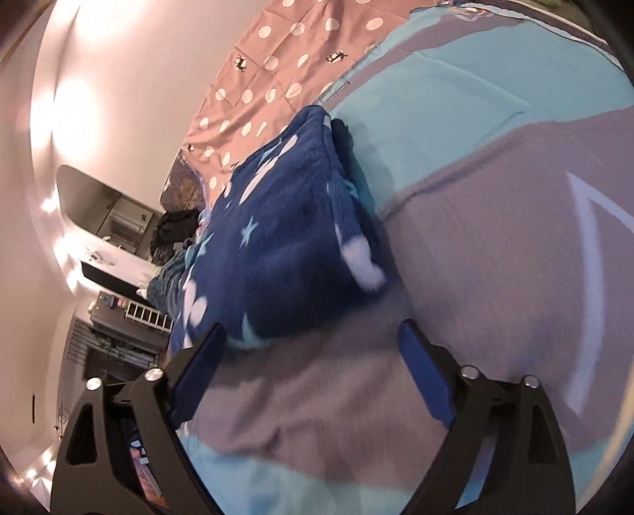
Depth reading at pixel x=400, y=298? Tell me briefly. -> Roughly 11.8 cm.
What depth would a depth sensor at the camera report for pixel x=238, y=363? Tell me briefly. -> 19.4 cm, roughly.
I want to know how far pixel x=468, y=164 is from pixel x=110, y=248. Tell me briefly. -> 368.0 cm
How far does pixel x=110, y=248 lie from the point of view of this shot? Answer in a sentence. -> That's 244.7 cm.
